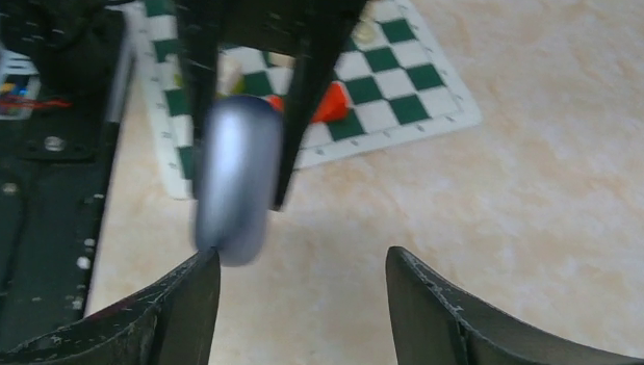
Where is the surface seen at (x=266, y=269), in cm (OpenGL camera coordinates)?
(-4.7, -7.4, -38.0)

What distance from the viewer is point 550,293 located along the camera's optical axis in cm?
39.3

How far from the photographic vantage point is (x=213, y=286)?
0.14m

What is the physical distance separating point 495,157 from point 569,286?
141 mm

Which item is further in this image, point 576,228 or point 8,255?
point 576,228

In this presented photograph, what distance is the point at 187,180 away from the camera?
0.41m

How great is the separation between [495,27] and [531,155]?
0.19 metres

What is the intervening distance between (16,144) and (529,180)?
0.49 meters

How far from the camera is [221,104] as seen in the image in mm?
156

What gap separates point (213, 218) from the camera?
0.489 feet

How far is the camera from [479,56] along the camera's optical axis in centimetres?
53.5

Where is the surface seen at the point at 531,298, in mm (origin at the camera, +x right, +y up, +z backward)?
(182, -101, -389)

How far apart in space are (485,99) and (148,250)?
0.38 metres

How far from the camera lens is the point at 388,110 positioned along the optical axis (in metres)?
0.48

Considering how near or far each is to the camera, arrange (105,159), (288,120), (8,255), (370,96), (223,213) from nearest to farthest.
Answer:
(223,213) < (288,120) < (8,255) < (105,159) < (370,96)

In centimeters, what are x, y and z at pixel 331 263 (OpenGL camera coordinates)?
(0.8, -7.0, -38.8)

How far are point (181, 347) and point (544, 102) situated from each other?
511mm

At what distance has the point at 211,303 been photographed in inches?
5.22

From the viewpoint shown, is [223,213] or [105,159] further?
[105,159]

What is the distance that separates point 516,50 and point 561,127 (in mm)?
116

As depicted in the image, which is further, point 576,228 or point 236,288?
point 576,228

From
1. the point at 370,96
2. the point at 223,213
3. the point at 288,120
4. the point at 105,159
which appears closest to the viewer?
the point at 223,213

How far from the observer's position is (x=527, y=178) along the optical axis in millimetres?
453
